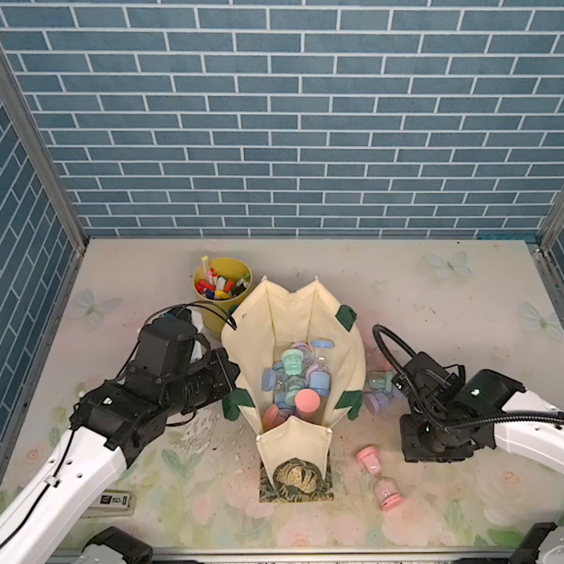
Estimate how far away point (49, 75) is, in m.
0.938
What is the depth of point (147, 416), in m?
0.536
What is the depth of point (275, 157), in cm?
108.9
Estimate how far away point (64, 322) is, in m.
1.073
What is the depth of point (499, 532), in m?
0.812
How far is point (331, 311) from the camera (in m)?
0.860
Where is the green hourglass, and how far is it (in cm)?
(292, 358), 92.8 cm
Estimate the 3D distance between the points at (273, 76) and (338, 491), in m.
0.774
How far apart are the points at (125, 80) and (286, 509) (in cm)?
84.6
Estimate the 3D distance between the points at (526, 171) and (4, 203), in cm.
111.5
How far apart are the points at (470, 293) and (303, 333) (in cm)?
42.4
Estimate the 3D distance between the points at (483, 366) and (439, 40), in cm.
63.8
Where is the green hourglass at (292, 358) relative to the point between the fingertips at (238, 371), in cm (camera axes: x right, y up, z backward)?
8.5, -0.2, -14.8
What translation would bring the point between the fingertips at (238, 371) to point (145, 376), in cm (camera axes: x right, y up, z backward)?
-8.6, 3.2, 20.6
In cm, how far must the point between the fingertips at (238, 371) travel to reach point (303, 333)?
23.5
